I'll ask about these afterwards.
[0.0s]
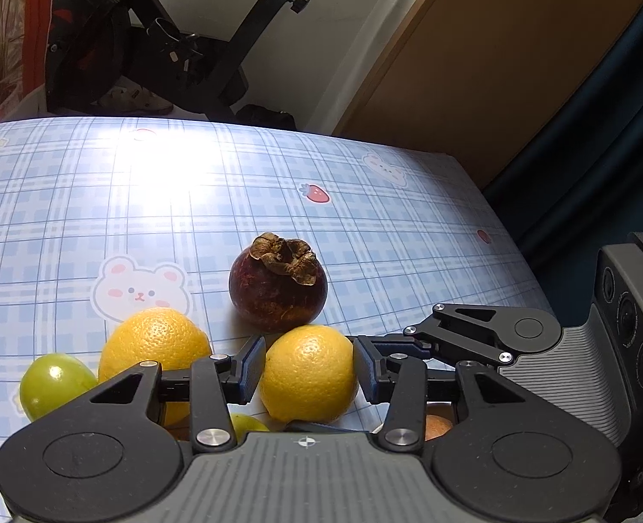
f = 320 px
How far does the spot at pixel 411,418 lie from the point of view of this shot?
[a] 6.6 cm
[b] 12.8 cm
[a]
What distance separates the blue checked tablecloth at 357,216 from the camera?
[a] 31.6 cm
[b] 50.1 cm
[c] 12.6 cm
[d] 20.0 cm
[a]
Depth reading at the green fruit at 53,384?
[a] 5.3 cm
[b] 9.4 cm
[b]
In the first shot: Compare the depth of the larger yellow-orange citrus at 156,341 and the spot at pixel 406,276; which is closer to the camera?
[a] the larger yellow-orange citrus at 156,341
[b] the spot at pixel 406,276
[a]
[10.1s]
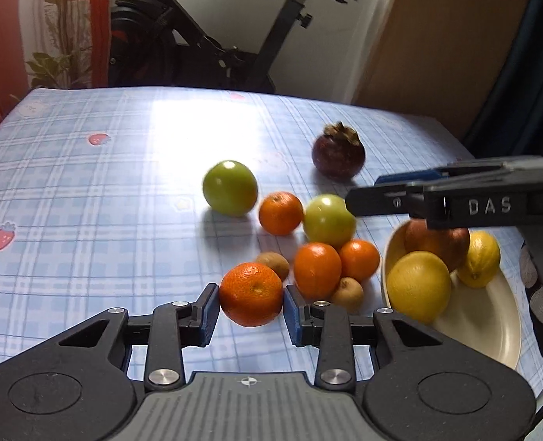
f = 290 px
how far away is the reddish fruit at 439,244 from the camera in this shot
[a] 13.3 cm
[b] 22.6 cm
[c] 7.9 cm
[b]
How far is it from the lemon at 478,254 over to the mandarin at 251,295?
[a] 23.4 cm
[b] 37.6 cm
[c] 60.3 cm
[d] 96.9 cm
[a]
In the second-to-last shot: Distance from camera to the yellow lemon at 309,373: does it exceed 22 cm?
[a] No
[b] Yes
[a]
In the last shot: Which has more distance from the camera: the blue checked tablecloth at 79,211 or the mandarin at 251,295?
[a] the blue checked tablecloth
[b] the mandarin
[a]
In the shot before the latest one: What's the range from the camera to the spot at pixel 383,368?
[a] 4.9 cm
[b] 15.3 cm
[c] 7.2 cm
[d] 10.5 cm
[d]
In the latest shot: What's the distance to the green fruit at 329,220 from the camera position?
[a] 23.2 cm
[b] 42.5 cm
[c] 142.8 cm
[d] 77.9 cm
[a]
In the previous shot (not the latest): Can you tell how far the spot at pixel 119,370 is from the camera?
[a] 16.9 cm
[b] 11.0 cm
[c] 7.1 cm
[b]
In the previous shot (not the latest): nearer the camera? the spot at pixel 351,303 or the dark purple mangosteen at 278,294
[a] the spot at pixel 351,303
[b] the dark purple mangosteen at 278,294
[b]
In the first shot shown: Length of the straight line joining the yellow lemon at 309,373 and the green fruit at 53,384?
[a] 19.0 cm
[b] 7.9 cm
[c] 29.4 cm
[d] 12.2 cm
[d]
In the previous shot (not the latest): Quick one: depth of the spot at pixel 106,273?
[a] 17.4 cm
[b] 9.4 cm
[a]
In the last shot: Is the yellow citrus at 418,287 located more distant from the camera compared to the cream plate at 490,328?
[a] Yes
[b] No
[b]
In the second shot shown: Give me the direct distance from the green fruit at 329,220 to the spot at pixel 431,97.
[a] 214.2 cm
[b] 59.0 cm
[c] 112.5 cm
[b]
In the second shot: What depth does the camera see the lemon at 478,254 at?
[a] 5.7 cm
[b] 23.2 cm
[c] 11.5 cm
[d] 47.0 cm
[b]
